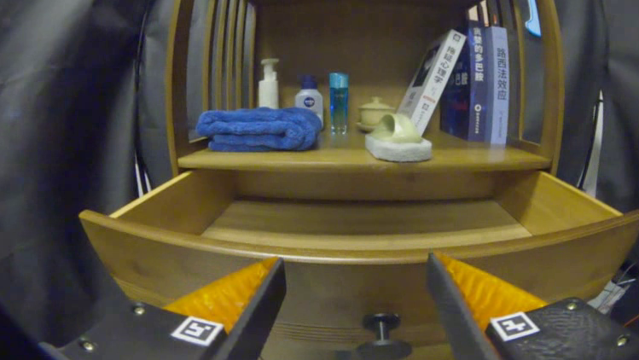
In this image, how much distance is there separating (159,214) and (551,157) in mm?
523

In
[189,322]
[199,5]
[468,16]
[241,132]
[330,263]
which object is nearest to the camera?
[189,322]

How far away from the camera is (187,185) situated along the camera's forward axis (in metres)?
0.349

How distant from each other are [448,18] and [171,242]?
0.758 meters

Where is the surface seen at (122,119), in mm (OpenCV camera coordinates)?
(-558, -169, 618)

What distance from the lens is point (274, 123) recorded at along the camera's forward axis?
373mm

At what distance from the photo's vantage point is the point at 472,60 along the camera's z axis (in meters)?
0.410

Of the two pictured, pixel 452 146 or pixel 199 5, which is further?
pixel 199 5

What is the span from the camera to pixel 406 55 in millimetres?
584

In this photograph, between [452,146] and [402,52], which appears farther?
[402,52]

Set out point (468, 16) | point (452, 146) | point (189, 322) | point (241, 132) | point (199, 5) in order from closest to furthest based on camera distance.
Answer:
1. point (189, 322)
2. point (241, 132)
3. point (452, 146)
4. point (468, 16)
5. point (199, 5)

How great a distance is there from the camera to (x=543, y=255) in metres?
0.134

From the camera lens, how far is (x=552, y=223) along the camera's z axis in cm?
27.0

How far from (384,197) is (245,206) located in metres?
0.240

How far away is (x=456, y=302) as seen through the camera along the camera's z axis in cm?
9.1

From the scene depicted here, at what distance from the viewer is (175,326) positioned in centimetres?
7.1

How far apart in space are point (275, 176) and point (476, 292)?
41.5 cm

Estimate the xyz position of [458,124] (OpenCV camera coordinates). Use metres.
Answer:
(0.278, -0.126, 0.502)

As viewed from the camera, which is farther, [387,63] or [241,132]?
[387,63]

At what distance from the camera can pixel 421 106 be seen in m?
0.459

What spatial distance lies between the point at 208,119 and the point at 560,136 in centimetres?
51.6

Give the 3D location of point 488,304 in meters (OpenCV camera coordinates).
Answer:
(0.062, 0.058, 0.084)

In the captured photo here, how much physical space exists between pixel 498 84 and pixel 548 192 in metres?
0.245
